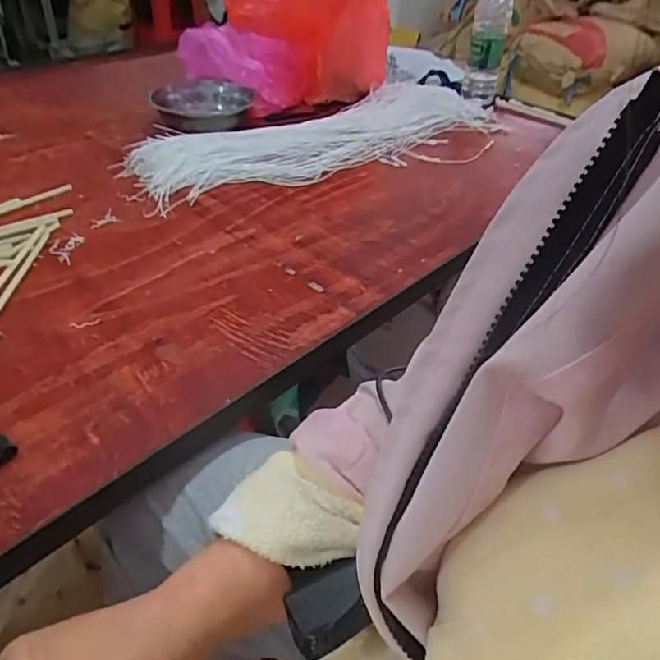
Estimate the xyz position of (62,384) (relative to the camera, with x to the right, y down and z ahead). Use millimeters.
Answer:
(-210, 43, 426)

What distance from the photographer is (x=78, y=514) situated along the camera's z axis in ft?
1.126

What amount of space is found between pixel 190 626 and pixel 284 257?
373 mm

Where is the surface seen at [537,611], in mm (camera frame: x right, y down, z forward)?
(70, 95, 183)

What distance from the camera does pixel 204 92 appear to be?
35.39 inches

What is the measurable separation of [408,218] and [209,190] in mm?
252

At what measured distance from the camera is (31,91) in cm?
90.2

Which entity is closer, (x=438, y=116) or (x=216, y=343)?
(x=216, y=343)

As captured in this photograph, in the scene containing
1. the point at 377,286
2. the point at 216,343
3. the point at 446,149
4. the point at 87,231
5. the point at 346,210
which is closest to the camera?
the point at 216,343

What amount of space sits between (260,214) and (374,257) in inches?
6.28

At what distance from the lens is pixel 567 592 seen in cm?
17.8

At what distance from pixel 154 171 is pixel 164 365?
0.359 m

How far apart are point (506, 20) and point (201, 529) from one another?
0.990 metres

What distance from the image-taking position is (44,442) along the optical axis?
38.1 centimetres

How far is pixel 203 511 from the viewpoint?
0.393 m

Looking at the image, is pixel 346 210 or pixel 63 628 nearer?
pixel 63 628

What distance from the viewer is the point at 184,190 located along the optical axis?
670 mm

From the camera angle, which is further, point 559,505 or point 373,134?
point 373,134

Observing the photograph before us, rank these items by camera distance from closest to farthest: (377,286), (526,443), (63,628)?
(526,443), (63,628), (377,286)

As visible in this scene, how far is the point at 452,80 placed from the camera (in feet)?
3.515

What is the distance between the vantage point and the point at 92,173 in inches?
28.52

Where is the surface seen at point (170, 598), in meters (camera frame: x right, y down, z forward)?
(-0.084, 0.142, 0.285)

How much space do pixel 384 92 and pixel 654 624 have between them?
966 millimetres
